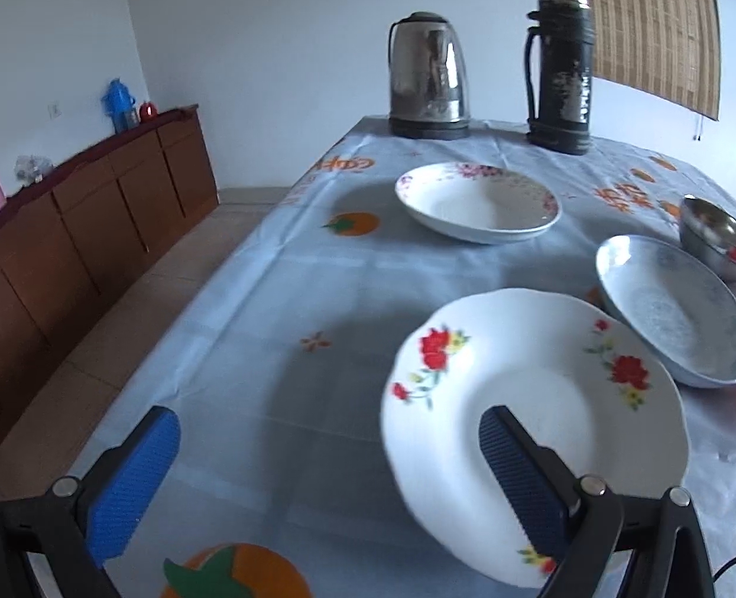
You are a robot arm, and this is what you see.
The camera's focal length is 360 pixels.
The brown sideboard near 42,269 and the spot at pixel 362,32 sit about 199 centimeters from each other.
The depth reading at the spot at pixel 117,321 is 151 centimeters.
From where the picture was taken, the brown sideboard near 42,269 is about 114 centimeters away.
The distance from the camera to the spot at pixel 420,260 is 31 centimeters.
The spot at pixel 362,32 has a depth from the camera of 154 centimeters.
